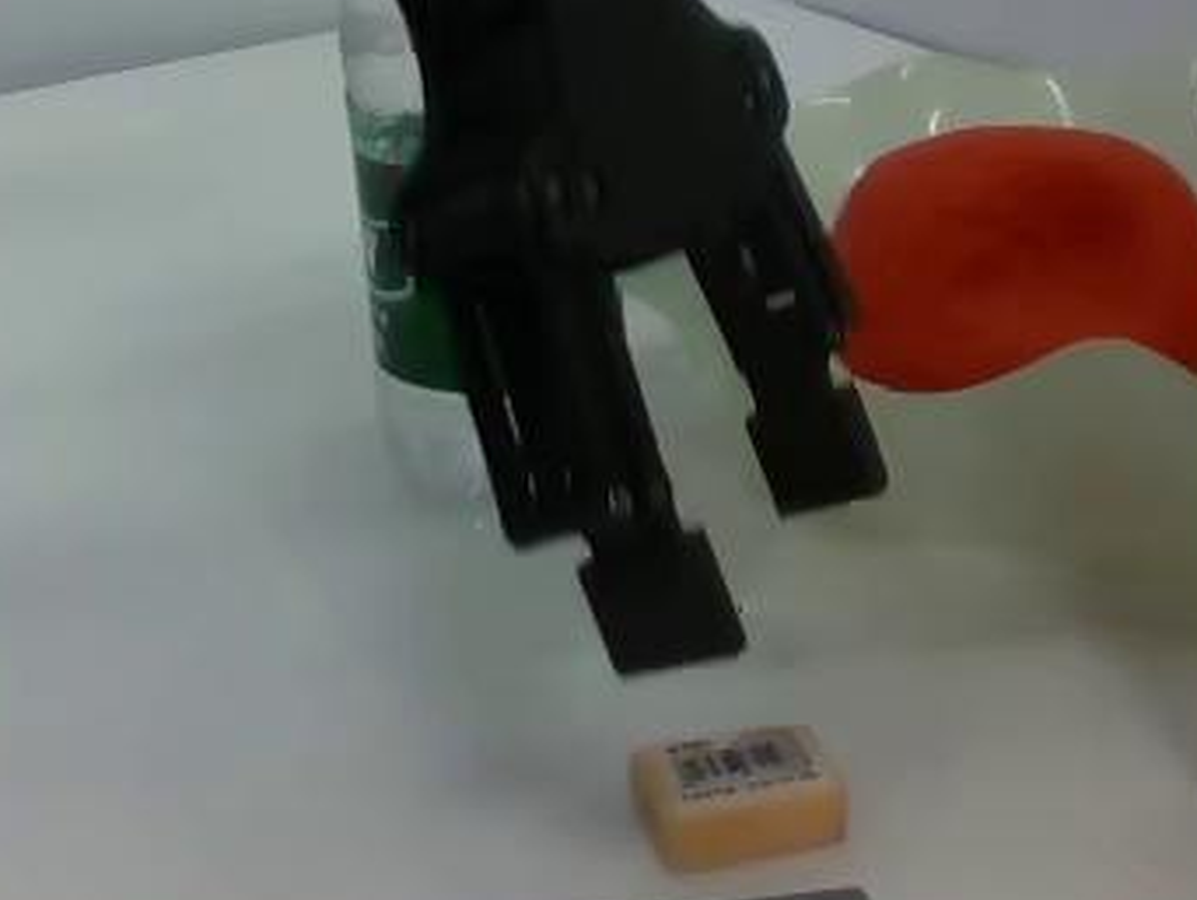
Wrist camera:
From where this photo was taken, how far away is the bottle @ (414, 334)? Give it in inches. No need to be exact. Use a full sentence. The bottle @ (414, 334) has a depth from the camera of 19 inches.
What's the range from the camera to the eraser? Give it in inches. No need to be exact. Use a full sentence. Seen from the camera, the eraser lies at a depth of 14 inches.
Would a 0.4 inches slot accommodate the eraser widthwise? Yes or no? No.
